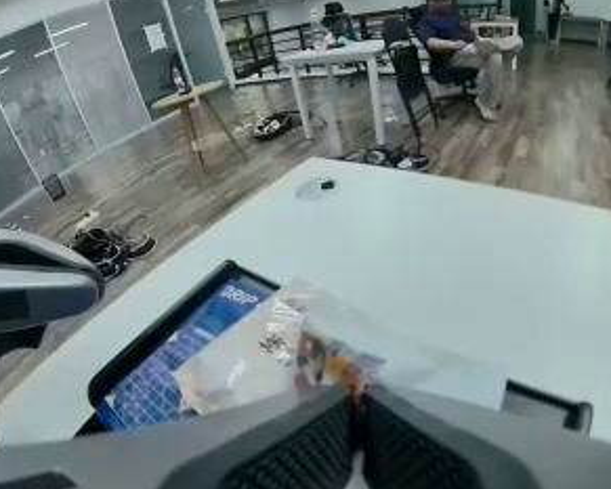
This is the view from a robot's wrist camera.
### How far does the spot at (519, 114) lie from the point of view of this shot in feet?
7.5

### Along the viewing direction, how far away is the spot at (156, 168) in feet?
10.5

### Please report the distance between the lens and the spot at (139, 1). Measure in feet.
13.3

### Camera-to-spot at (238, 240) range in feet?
1.4

